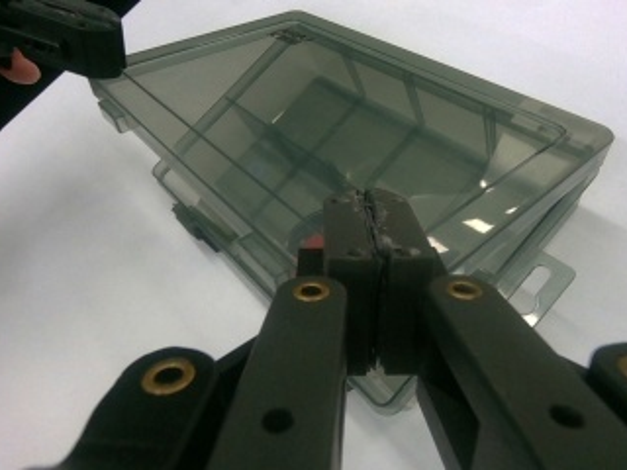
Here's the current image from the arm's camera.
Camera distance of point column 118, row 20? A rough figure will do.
19 cm.

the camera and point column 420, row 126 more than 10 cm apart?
Yes.

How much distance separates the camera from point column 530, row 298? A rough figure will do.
18 cm.

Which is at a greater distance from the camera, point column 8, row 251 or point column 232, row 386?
Point column 8, row 251.

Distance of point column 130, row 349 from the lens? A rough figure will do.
26 cm.

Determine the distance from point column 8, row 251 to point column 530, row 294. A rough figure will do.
39 cm.

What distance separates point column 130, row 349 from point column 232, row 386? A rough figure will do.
22 cm.

